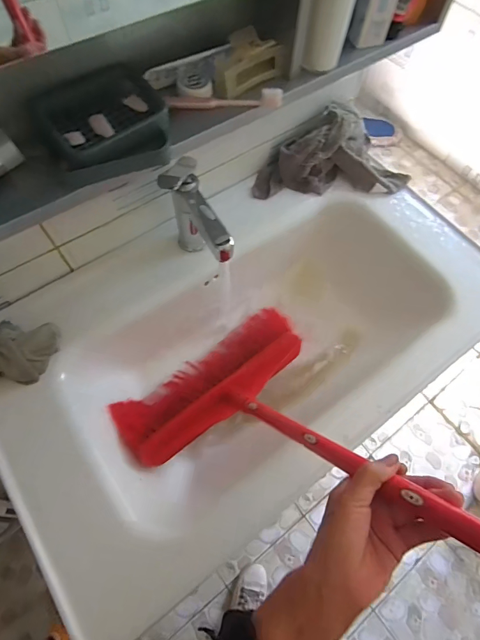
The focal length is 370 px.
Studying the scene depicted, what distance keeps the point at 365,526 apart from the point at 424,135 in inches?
77.50

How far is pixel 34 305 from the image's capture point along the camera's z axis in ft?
1.867

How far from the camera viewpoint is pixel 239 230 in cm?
67.6

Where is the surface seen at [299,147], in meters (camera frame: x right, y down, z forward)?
(0.105, -0.303, 0.649)

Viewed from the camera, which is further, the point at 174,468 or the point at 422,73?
the point at 422,73

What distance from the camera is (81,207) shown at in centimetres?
51.2

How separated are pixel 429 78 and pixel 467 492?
1648 millimetres

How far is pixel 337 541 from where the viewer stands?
28.1 cm

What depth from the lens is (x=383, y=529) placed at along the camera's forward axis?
0.994 feet

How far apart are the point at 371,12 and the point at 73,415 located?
2.131 feet

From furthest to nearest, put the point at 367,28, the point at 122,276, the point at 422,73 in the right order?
the point at 422,73
the point at 122,276
the point at 367,28

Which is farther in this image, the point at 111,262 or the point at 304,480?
the point at 111,262

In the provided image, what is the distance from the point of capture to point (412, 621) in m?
1.030

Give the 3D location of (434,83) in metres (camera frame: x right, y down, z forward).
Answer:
(0.838, -1.017, 1.598)

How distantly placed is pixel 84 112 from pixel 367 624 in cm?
134.2

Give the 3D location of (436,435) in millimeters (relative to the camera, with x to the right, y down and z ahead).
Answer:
(673, 396, 1265)

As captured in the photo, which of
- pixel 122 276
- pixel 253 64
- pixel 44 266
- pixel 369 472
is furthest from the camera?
pixel 122 276

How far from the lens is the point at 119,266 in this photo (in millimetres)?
606

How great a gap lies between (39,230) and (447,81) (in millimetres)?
1781

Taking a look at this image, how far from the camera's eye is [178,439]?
21.01 inches

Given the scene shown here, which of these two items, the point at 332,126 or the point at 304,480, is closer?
the point at 304,480

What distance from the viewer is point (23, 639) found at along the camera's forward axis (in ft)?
3.245

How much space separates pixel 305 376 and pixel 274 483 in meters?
0.208
